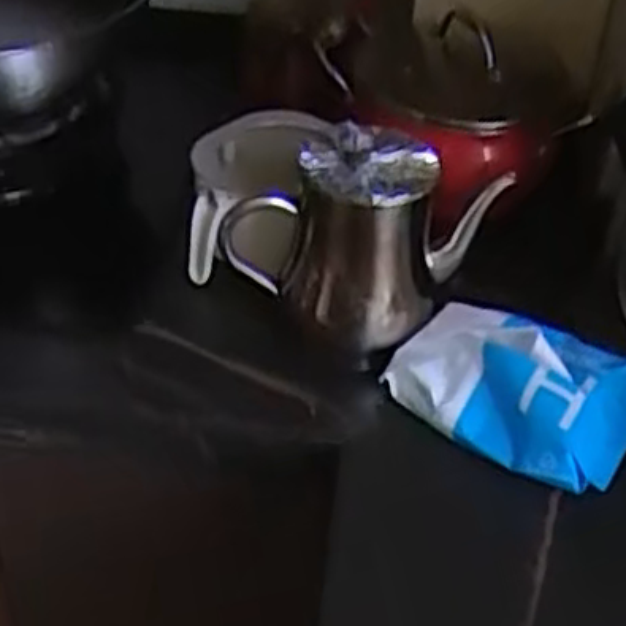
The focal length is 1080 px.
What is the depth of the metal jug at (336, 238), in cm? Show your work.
Opposite edges: (352, 124), (352, 353)
Actual span ≈ 16.5 cm
Span in pixels = 353 - 124 = 229 px
Depth = focal length · actual span / span in pixels = 1080 · 16.5 / 229 = 77.8 cm
